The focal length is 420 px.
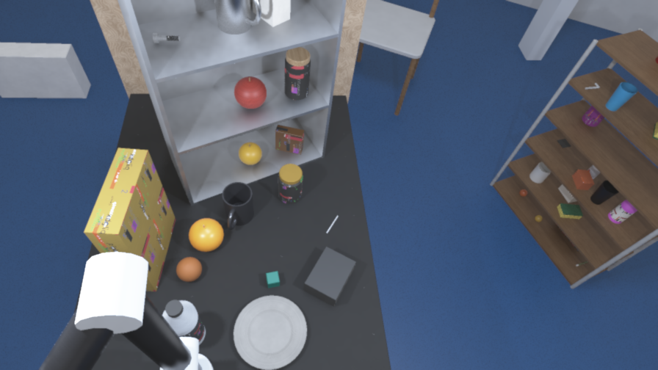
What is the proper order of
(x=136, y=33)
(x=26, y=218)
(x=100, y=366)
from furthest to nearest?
(x=26, y=218) → (x=100, y=366) → (x=136, y=33)

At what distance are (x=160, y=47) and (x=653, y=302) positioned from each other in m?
2.421

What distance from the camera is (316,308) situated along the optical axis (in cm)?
97.5

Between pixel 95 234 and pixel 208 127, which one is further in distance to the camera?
pixel 208 127

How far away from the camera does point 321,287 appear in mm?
961

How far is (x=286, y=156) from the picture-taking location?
121.6cm

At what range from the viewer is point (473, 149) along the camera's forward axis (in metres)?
2.499

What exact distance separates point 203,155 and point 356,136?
4.570 feet

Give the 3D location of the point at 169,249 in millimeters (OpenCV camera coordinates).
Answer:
(-394, 160, 1023)

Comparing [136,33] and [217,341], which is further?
[217,341]

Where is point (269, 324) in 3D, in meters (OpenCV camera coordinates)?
(-0.134, 0.317, 0.940)

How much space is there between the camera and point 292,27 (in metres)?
0.886

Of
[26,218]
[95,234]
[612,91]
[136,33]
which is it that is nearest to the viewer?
[136,33]

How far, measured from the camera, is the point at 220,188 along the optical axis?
44.54 inches

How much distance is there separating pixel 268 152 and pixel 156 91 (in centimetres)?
47.3

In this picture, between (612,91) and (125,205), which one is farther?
(612,91)

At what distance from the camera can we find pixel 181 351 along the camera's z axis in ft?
2.176

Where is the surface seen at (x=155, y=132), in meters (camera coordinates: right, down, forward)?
(-0.515, -0.156, 1.231)

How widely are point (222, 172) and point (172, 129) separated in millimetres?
229

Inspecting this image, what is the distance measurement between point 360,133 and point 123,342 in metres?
1.826

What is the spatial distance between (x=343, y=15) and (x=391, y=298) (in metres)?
1.393

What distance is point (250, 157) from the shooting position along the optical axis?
1.143m

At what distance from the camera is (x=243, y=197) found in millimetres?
1098
